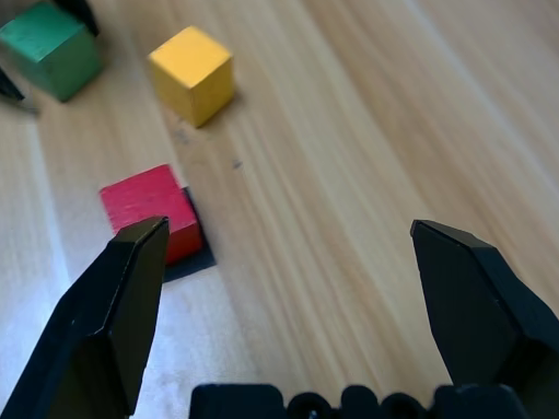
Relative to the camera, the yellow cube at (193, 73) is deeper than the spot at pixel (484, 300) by 17.3 centimeters.
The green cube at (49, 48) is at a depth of 26.5 centimeters.
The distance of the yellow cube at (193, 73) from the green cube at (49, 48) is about 9.4 centimeters.
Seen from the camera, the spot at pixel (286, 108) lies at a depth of 31.1 centimeters.
